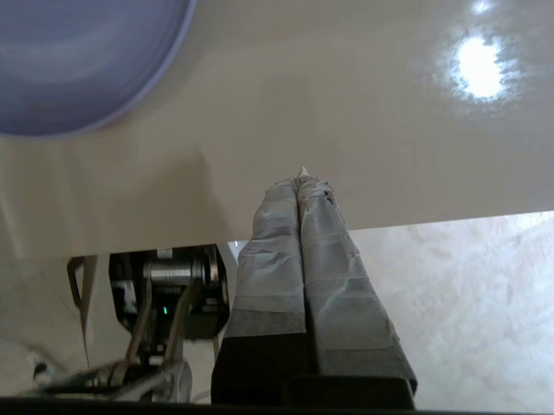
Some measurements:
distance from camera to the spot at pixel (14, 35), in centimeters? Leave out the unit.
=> 20.8
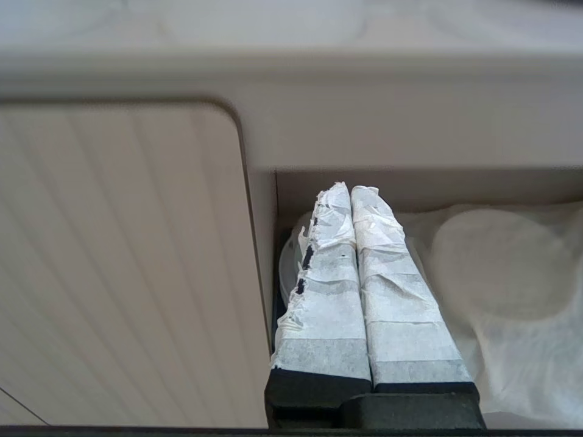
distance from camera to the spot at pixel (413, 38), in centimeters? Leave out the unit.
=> 26.5
